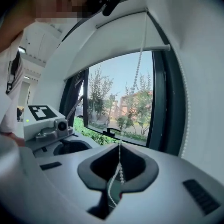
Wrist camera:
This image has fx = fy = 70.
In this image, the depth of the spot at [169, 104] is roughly 15 centimetres.
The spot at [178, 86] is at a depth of 12 centimetres.
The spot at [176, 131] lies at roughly 11 centimetres from the camera.
